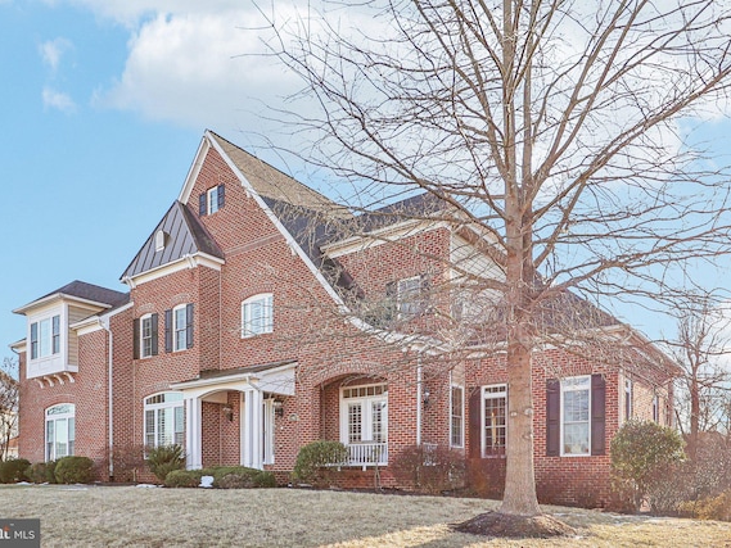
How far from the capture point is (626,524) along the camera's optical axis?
11314 mm

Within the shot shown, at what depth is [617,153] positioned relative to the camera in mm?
9467

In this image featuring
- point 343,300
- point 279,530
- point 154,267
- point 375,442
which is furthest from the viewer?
point 154,267

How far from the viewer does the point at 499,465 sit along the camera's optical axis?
16.8 m

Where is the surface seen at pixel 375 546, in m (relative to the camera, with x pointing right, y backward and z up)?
(0.12, -8.62, -3.16)

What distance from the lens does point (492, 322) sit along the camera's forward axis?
9.24m

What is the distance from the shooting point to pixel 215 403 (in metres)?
21.8

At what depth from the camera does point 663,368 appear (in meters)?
9.93

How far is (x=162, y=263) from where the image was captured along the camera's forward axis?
2344 centimetres

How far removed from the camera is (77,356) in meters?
25.7

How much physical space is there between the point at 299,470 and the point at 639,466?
7589 mm

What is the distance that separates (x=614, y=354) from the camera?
9.52m

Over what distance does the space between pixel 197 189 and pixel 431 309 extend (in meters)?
15.8

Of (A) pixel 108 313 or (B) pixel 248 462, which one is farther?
(A) pixel 108 313

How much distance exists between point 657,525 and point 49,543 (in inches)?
343

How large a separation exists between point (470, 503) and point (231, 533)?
485cm

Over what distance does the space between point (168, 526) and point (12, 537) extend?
2345 mm

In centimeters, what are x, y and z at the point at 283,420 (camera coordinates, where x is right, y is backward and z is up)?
(-219, -1979, -391)

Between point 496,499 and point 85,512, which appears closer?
point 85,512

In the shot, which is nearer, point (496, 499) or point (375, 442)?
point (496, 499)

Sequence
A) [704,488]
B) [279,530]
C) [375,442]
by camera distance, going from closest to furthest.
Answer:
1. [279,530]
2. [704,488]
3. [375,442]

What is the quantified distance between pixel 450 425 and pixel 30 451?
60.5 ft

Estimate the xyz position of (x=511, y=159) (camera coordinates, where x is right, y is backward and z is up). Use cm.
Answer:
(187, -948, 146)
